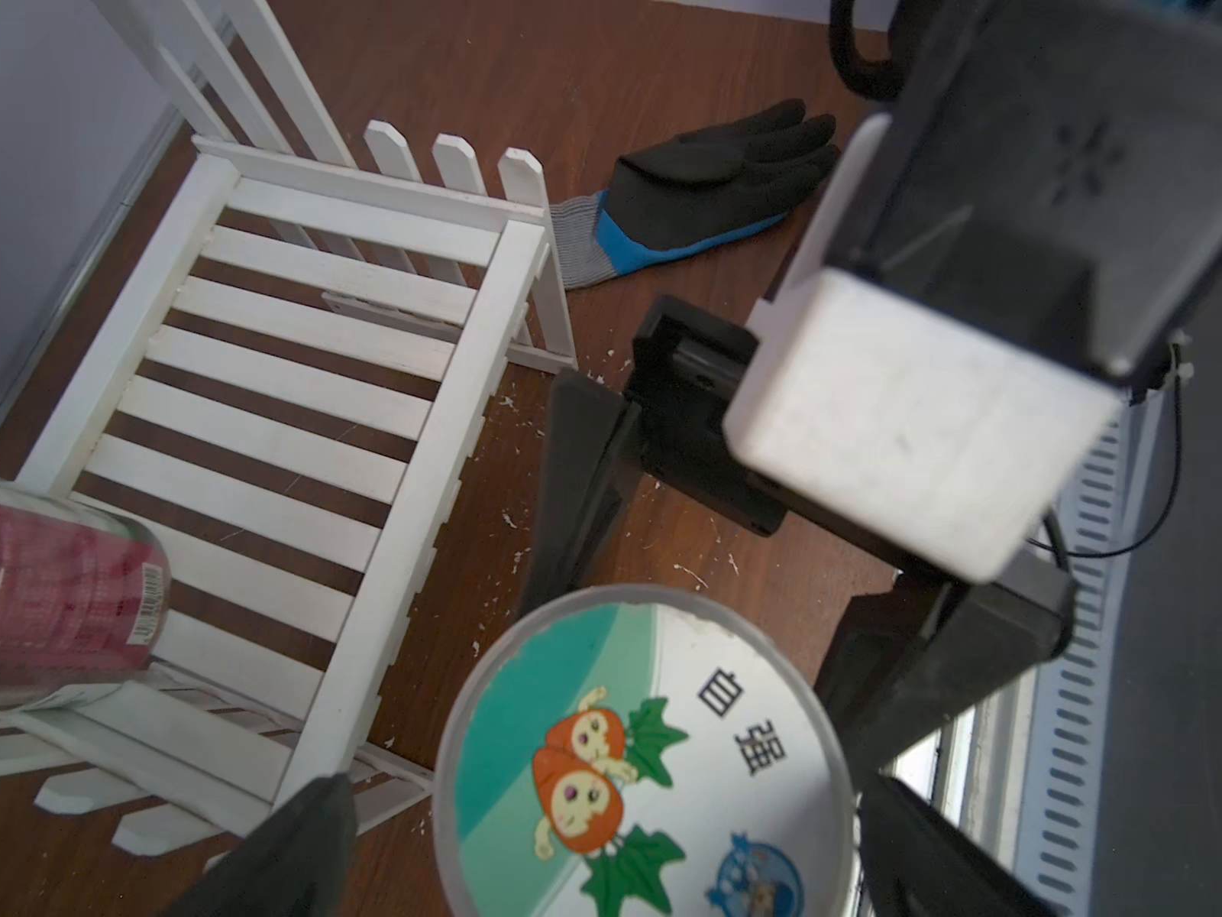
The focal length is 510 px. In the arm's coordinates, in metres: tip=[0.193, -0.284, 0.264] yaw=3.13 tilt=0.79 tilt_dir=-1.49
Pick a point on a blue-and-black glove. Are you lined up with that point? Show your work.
Blue-and-black glove: pixel (696, 192)
Spot straight below the gripper: (591, 788)
Gap right in the image ~ 0.069 m
Gap up in the image ~ 0.367 m
Image right, in the arm's axes = (cos(yaw), sin(yaw)) = (cos(3.13), sin(3.13)) = (-1.000, 0.012)
Image up, in the arm's axes = (-sin(yaw), cos(yaw)) = (-0.012, -1.000)
Move = gap right * image right + gap up * image up = 0.069 * (-1.000, 0.012) + 0.367 * (-0.012, -1.000) = (-0.073, -0.366) m
New position = tip + move = (0.193, -0.284) + (-0.073, -0.366) = (0.120, -0.650) m
Distance to move = sqrt((-0.073)**2 + (-0.366)**2) = 0.373 m
Lined up (within 0.02 m)? 0.373 >= 0.02, so no
